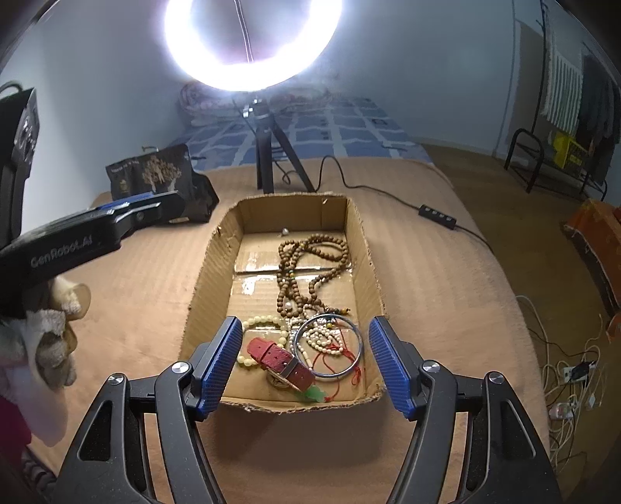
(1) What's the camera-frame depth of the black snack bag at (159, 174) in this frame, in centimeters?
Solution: Its depth is about 34.5 centimeters.
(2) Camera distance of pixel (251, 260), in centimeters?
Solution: It's roughly 31.8 centimeters from the lens.
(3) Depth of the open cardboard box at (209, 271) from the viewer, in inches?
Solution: I'd estimate 10.0 inches.
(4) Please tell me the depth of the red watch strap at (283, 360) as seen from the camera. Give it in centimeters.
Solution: I'd say 17.1 centimeters.
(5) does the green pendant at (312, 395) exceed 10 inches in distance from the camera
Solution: No
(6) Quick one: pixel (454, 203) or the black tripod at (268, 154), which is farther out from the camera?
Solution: It would be pixel (454, 203).
